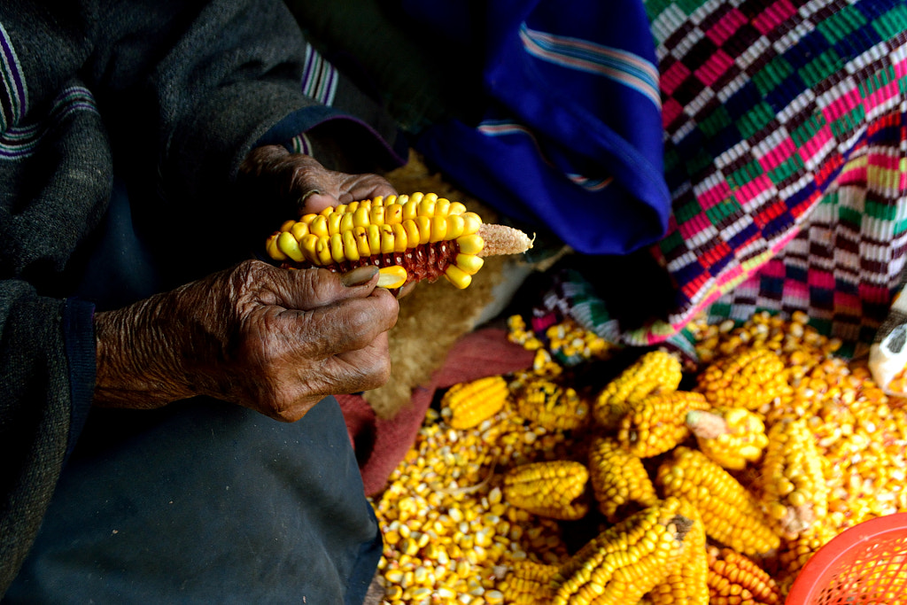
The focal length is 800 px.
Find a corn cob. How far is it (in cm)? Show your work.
Location: (395, 240)
Endpoints: (267, 240), (530, 240)
Apparent size = 530 - 267 = 263 px
True size ~ 14.5 cm
Depth = focal length * true size / apparent size = 800 * 14.5 / 263 = 44.1 cm
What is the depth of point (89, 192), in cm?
49.0
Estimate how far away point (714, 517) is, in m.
0.61
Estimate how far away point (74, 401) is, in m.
0.41
